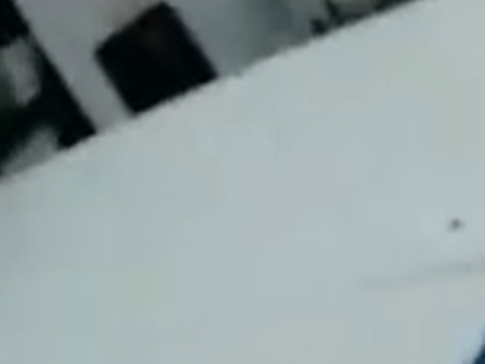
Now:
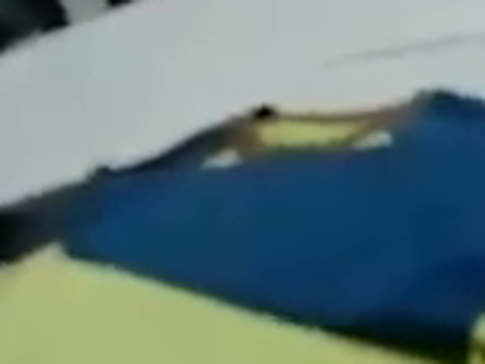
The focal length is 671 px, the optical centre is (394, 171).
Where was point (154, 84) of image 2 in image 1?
[162, 283]
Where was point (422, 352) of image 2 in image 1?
out of view
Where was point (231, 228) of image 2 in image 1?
out of view
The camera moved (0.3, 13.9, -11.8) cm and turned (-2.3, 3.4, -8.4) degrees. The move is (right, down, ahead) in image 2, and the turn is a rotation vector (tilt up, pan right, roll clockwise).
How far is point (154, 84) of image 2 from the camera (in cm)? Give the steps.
Same point in image 1: (162, 283)
Lens distortion: too large to triangulate
Depth ≈ 68.8 cm
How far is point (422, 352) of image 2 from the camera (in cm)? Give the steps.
Same point in image 1: out of view, so can't triangulate
Depth ≈ 22.7 cm
